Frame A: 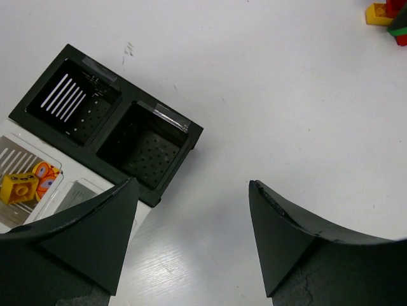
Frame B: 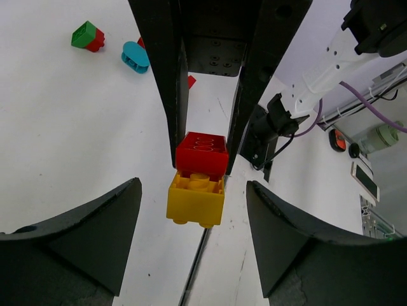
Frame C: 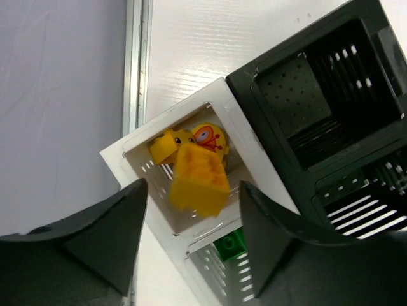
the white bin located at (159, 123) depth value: 17.9 cm
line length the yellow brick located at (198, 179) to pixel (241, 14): 22.1 cm
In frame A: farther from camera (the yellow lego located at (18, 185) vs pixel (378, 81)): Pixel (378, 81)
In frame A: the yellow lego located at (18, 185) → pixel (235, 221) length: 30.9 cm
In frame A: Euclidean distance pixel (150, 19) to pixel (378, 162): 49.1 cm
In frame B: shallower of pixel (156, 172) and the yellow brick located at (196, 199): The yellow brick located at (196, 199)
